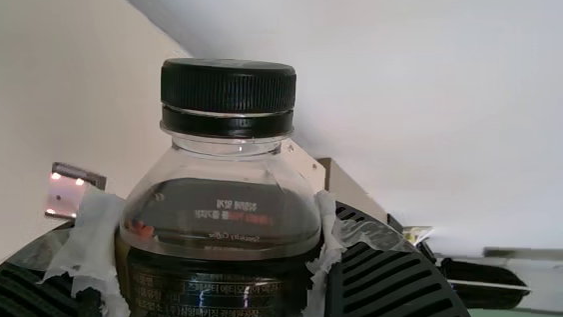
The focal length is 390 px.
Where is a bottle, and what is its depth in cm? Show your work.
Location: (218, 237)
Edges: (116, 254), (315, 254)
Span in the image = 315 - 116 = 199 px
Actual span ≈ 5.2 cm
Depth = focal length × actual span / span in the image = 390 × 5.2 / 199 = 10.2 cm
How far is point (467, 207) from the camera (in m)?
1.379
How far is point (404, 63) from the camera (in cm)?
57.6
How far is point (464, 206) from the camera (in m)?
1.366
